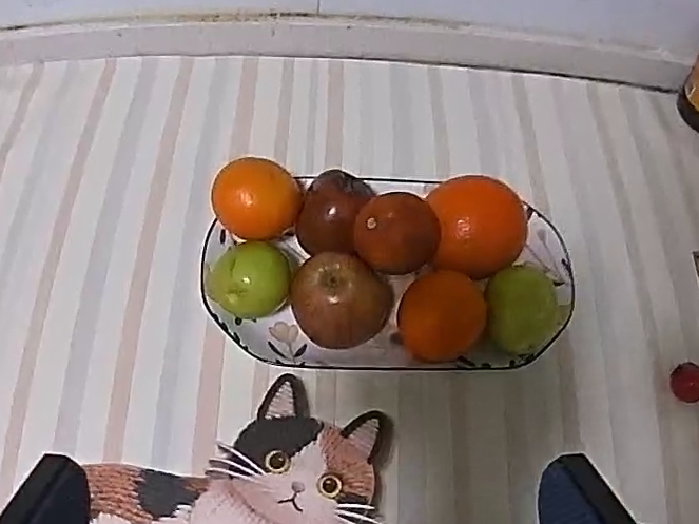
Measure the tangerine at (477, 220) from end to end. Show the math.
Actual size ≈ 7.3 cm
Opposite edges: (474, 175), (483, 278)
Size in pixels = sqrt((483 - 474)^2 + (278 - 175)^2) = 103 px
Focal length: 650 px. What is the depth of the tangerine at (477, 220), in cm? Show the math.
Distance = focal length * actual size / size in pixels = 650 * 7.3 / 103 = 46.1 cm
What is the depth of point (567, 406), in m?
0.448
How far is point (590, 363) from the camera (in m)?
0.464
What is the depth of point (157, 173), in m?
0.544
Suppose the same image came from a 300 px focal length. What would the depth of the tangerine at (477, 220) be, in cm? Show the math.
Distance = focal length * actual size / size in pixels = 300 * 7.3 / 103 = 21.3 cm
